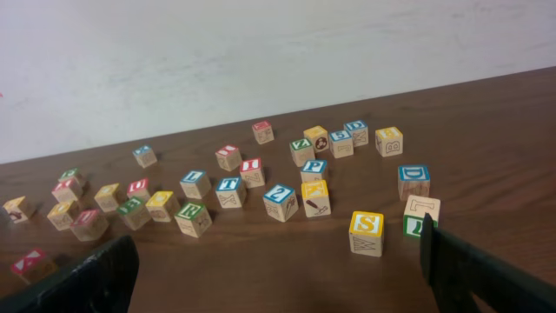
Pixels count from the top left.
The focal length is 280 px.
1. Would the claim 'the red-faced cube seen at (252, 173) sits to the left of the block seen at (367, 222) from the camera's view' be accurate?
yes
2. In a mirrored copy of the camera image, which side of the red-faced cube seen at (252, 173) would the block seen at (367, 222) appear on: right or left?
left
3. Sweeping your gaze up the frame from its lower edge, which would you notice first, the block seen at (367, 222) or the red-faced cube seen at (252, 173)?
the block
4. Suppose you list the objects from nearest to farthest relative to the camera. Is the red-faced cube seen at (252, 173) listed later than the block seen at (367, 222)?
yes
